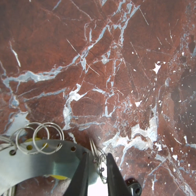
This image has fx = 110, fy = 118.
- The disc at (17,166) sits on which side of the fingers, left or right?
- Left.
